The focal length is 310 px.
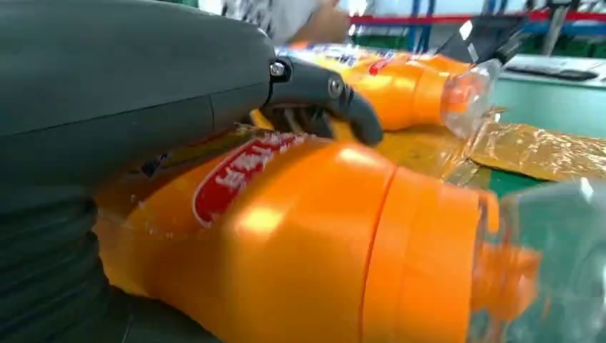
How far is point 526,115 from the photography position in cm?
42.3

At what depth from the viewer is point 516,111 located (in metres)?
0.44
